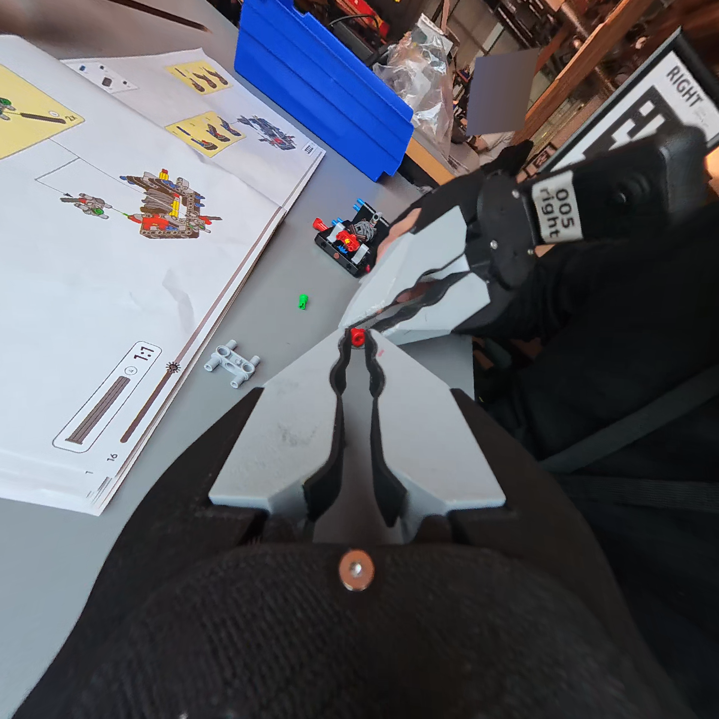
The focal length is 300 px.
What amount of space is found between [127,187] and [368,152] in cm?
42.0

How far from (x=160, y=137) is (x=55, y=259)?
0.149 meters

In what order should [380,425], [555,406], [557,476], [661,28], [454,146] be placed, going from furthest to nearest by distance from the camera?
[661,28] > [454,146] > [555,406] > [557,476] > [380,425]

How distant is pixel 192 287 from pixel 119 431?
93mm

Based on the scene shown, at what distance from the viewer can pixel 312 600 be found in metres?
0.046

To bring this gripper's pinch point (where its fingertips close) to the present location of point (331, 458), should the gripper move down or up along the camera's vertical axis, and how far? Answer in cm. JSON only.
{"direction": "down", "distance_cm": 3.9}

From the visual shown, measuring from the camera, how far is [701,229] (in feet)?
0.866

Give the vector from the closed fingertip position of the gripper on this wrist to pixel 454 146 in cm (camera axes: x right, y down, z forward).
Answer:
(34.2, -75.1, 93.3)

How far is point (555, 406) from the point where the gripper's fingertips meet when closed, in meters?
0.258

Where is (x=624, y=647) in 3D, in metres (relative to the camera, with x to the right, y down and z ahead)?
(0.039, 0.043, 0.045)

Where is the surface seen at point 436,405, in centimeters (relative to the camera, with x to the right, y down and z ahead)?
(2.3, 1.4, 8.9)

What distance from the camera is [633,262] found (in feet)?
0.999

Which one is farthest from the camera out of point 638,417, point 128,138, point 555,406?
point 555,406

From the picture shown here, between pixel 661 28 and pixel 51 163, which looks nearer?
pixel 51 163

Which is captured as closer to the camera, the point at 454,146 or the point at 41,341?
the point at 41,341

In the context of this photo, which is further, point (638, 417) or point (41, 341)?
point (638, 417)

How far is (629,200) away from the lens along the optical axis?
15.0cm

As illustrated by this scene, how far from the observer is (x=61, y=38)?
25.6cm

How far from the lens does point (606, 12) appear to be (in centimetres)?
444.7

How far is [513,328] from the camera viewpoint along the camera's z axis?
1.342ft

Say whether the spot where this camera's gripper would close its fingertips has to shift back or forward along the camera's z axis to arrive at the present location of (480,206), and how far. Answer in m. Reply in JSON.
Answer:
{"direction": "forward", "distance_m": 0.030}

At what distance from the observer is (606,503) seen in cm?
23.8

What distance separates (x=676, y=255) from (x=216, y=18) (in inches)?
31.89

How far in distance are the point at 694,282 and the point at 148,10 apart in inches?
27.39

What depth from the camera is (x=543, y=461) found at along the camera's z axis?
0.284 metres

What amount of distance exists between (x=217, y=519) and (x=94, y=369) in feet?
0.383

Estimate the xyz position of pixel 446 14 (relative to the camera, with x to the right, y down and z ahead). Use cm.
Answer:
(62.1, -247.1, 216.0)
